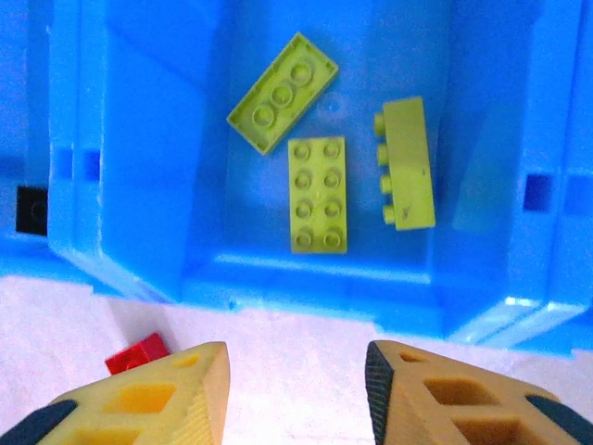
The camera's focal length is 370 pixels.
distance from camera to point 583,265: 9.9 cm.
camera depth of point 515,126: 10.5 cm.
point 271,316 z distance from camera: 23.6 cm.
